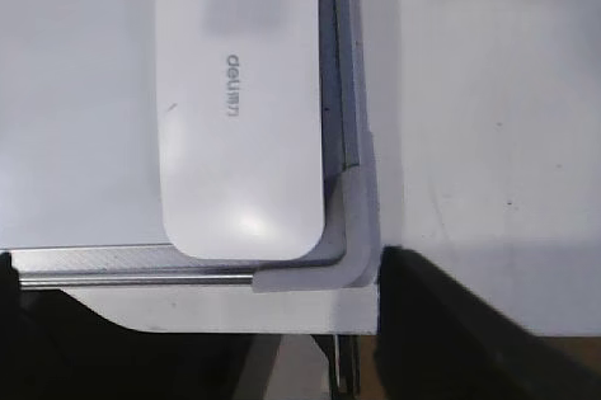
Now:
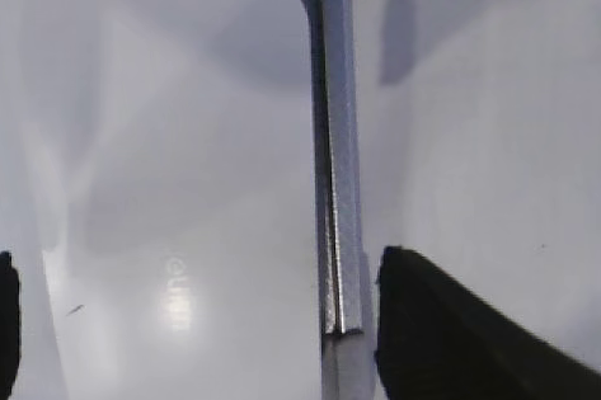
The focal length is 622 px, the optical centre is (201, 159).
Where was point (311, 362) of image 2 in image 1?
[315, 147]
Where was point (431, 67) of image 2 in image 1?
out of view
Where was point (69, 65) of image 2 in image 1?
out of view
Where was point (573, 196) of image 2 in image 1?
[514, 87]
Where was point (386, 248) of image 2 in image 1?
[383, 126]
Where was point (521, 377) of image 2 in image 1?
on the gripper
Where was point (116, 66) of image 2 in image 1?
out of view
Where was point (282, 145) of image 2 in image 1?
[299, 3]
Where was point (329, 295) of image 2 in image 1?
[338, 142]
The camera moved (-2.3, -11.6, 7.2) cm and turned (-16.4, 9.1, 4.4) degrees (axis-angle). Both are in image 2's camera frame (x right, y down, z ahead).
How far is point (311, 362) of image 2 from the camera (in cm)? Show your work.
Same point in image 1: (315, 147)
Lens distortion: small
With the camera's turn undone = (315, 147) rotated by (16.4, -9.1, -4.4) degrees = (209, -41)
Shift in y = -41 − 362 = -403 px
Pixels from centre = -41 − 159 = -200 px
Depth = (focal length × move down − pixels from centre × move ahead) / shift = (622 × (-11.6) − (-200) × 7.2) / (-403) = (-7215.2 − (-1440)) / (-403) = -5775.2 / (-403) = 14.3 cm
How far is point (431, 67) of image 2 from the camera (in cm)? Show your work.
Same point in image 1: out of view, so can't triangulate
Estimated depth ≈ 16.1 cm
